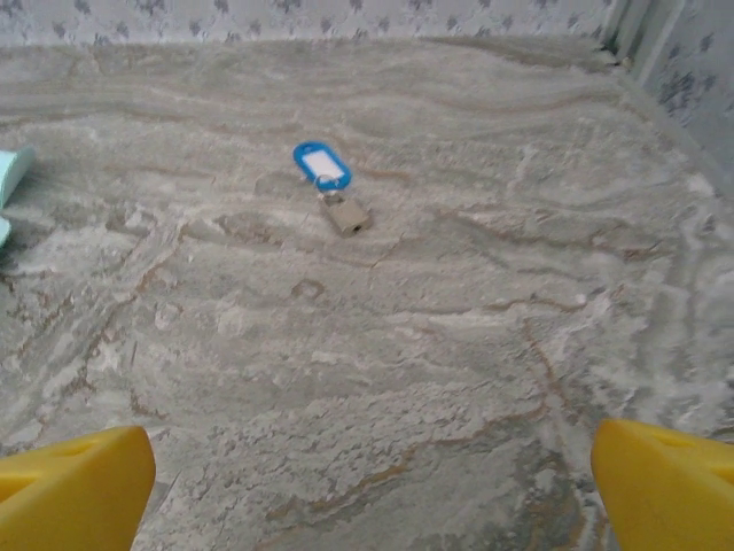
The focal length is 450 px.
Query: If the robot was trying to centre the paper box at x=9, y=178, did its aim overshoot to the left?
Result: no
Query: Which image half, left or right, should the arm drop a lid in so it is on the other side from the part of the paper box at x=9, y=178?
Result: right
